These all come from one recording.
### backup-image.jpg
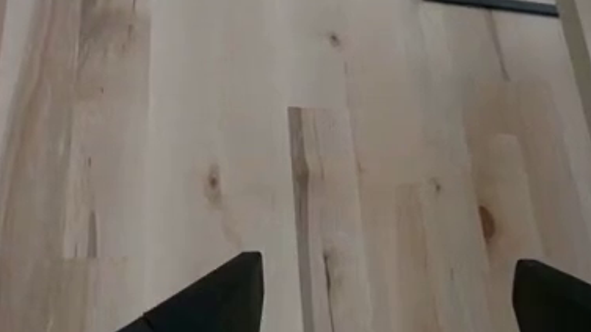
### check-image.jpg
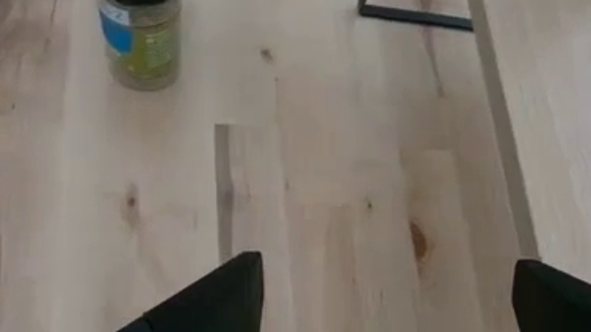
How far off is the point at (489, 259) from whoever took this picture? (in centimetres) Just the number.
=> 35.4
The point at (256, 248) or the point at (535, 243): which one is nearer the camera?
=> point at (535, 243)
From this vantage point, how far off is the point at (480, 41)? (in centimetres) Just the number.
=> 24.4
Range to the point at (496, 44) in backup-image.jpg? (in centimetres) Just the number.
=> 40.8
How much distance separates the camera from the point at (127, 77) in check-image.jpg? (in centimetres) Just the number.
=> 33.3
